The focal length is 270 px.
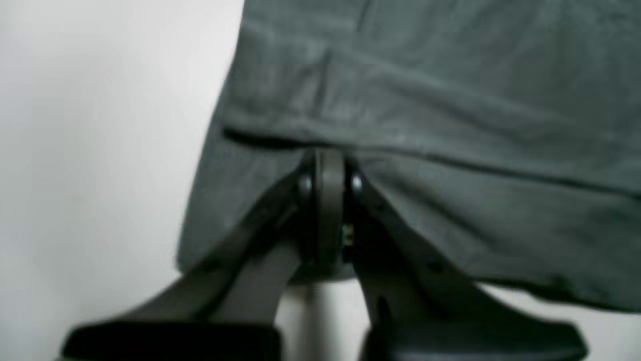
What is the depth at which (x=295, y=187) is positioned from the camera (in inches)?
3.75

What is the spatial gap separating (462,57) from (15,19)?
0.23 meters

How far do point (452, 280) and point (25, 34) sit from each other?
0.21 m

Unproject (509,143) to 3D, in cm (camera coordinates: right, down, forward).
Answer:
(10.6, -2.3, 15.6)

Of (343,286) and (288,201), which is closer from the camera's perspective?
(288,201)

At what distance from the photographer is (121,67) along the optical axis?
0.13 metres

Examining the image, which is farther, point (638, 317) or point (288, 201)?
point (638, 317)

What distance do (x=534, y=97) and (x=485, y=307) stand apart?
164mm

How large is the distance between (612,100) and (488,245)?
5.16 inches

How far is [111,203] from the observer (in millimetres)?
123

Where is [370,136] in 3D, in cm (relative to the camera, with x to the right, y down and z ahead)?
(2.4, -2.5, 14.4)

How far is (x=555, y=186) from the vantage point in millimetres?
156

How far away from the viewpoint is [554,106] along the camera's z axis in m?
0.16

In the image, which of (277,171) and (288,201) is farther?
(277,171)

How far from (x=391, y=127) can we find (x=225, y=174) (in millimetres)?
90

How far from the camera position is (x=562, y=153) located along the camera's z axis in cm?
16.1

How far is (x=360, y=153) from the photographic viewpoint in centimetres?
14.2

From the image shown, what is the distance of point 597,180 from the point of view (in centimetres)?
16.1

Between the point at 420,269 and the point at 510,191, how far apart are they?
0.12m

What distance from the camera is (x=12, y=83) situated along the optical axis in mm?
124

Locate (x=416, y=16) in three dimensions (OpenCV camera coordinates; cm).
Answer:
(5.3, -9.7, 15.8)
